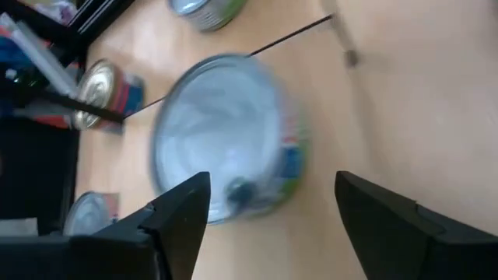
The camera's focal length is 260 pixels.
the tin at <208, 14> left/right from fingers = left by 4.9 centimetres
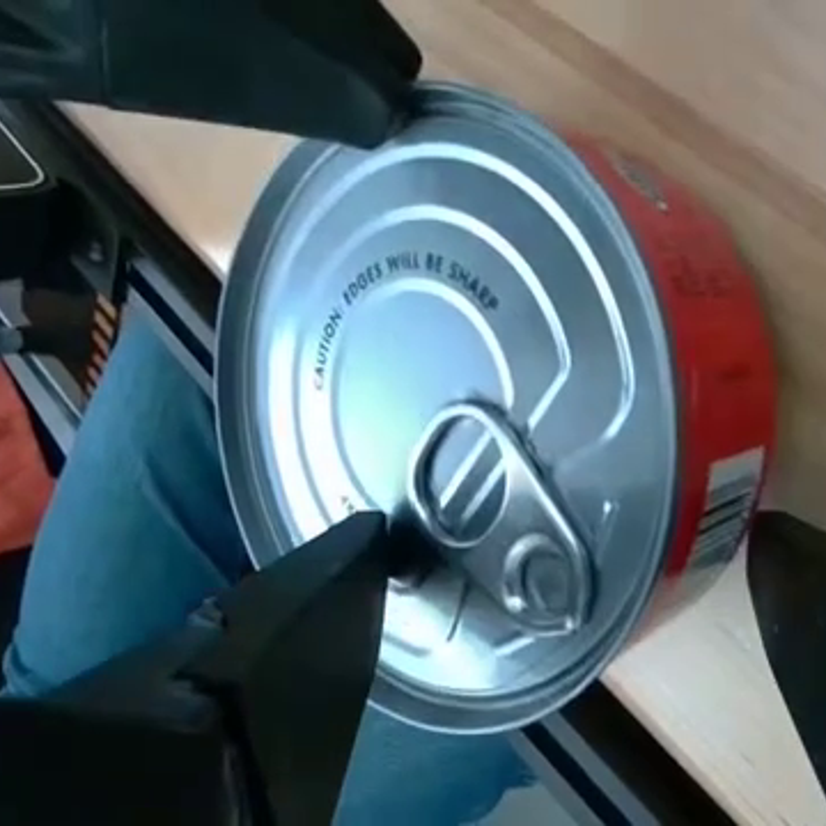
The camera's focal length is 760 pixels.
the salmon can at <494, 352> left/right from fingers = left by 1.3 centimetres
